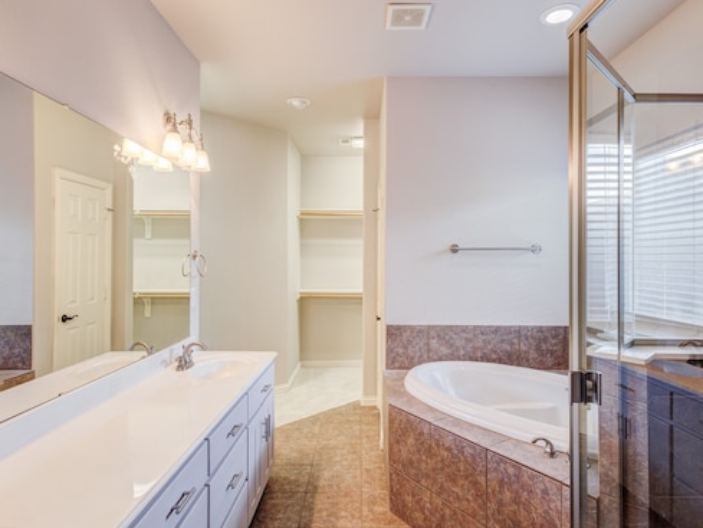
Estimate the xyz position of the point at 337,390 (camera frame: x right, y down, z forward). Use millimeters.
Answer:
(-136, 1260, 3531)

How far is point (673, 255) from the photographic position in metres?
1.43

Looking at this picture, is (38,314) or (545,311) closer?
(38,314)

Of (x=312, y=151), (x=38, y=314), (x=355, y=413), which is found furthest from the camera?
(x=312, y=151)

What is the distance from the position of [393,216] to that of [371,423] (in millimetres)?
1691

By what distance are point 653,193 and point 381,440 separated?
2160mm

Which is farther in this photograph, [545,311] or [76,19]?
[545,311]

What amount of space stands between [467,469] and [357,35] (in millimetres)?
2237

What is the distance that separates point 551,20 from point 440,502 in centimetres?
246

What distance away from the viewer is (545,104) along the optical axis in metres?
2.35

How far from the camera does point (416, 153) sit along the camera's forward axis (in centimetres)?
238

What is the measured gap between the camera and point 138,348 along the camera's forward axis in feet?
5.44

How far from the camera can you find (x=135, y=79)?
1613 millimetres

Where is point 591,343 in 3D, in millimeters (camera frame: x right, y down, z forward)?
(848, 276, 1212)

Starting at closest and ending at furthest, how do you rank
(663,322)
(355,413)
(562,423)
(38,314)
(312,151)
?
(38,314) → (663,322) → (562,423) → (355,413) → (312,151)

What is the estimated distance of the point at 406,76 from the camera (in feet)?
7.75

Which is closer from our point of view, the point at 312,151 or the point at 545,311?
the point at 545,311

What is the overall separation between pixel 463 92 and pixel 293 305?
8.29ft

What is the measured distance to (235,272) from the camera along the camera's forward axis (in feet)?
10.8

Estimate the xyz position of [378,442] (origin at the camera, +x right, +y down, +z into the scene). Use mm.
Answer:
(206, 1297, 2576)

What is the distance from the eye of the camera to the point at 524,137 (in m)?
2.36

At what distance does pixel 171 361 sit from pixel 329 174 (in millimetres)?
2826

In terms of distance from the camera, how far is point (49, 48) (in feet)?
3.78
